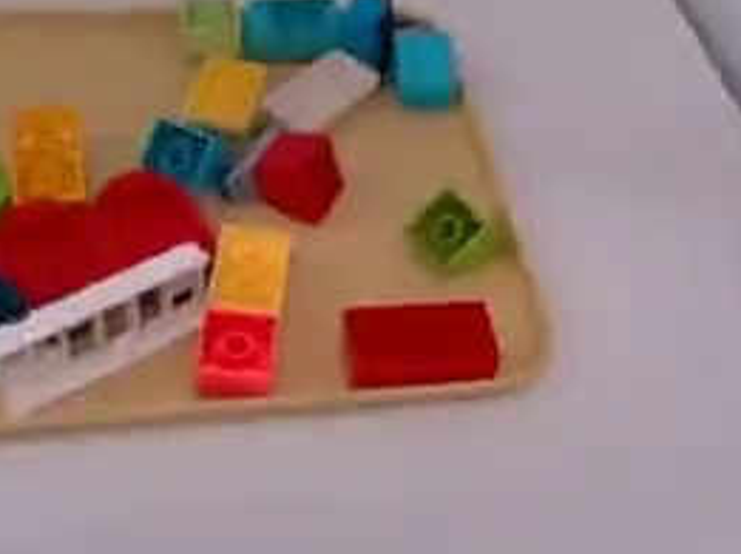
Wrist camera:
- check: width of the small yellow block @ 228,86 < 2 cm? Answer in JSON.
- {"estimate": false}
